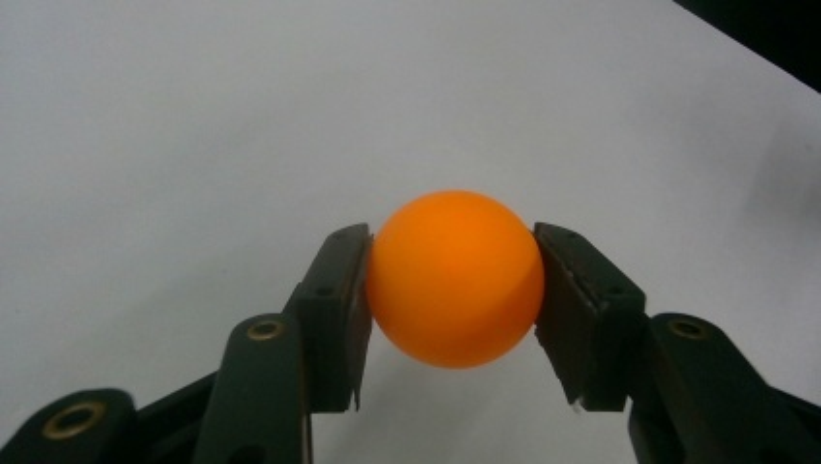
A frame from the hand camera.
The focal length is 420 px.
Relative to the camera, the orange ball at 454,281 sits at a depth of 7 centimetres.
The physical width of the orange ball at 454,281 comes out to 3 centimetres.
